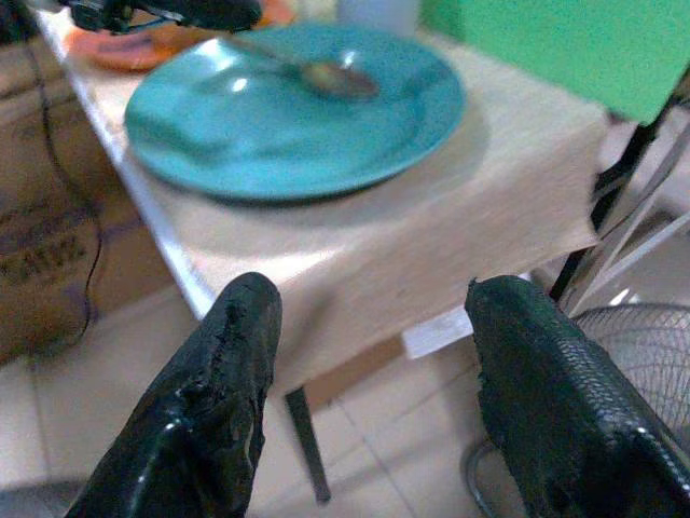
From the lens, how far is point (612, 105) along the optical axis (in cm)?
32.9

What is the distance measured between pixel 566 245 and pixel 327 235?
0.26 meters

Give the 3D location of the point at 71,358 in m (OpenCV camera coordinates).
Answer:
(-0.584, 0.219, 0.934)

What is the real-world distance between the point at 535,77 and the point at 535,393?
0.37m

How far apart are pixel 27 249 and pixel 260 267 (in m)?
0.81

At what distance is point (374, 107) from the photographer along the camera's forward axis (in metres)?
0.33

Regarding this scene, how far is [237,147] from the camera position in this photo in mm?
296

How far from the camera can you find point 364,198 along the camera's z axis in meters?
0.27

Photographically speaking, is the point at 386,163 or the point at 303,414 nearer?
the point at 386,163

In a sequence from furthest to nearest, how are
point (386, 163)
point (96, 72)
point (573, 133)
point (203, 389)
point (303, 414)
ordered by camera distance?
point (303, 414)
point (96, 72)
point (573, 133)
point (386, 163)
point (203, 389)

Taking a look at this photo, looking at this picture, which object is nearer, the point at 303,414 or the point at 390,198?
the point at 390,198

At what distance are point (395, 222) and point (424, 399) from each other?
67.1cm

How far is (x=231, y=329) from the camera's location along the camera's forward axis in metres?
0.07

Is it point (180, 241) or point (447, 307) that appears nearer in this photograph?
point (180, 241)

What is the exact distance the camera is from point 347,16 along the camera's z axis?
0.37 m

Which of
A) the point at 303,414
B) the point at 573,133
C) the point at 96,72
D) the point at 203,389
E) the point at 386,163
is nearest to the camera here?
the point at 203,389

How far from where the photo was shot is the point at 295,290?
0.23 metres

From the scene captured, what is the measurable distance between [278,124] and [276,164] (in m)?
0.05

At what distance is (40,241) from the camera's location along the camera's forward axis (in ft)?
2.73

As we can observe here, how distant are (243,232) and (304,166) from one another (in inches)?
2.39

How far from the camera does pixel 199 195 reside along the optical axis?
273 mm

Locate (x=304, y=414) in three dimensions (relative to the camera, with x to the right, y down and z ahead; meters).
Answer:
(-0.046, 0.184, 0.506)

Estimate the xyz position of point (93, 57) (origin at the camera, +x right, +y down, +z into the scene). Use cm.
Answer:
(-23.5, -18.6, 40.6)
